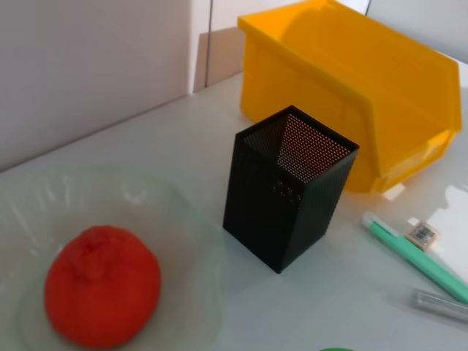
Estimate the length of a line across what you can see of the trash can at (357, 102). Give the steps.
Real span ≈ 23.9 cm
Opposite edges: (244, 46), (447, 148)
Span in the image = √((447 − 244)² + (148 − 46)²) = 227 px
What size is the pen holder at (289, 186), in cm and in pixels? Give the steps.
Real span ≈ 12.8 cm
Opposite edges: (252, 252), (308, 115)
Span in the image = √((308 − 252)² + (252 − 115)²) = 148 px
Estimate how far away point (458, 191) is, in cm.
48.7
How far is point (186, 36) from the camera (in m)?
0.51
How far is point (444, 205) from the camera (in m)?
0.47
